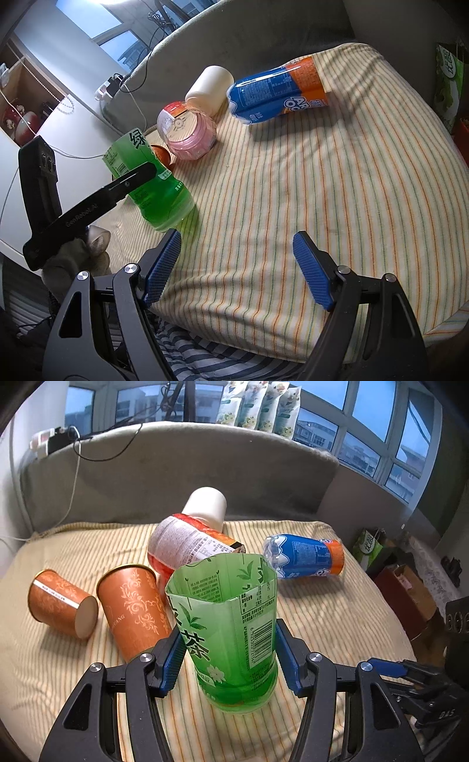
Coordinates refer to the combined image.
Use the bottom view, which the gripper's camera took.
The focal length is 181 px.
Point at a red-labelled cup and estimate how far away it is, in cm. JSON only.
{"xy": [188, 548], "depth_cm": 17.6}
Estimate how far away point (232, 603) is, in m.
0.072
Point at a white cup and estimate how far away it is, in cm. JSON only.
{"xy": [206, 504], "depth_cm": 26.1}
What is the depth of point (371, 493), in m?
0.442
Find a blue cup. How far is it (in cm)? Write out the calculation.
Location: (305, 557)
Edge pixels: (303, 536), (303, 577)
Apparent size = 577 - 536 = 41 px
True size: about 5.7 cm
Distance from the camera = focal length * true size / apparent size = 181 * 5.7 / 41 = 25.2 cm
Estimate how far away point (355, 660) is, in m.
0.182
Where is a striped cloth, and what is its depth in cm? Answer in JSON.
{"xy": [322, 624], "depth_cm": 21.8}
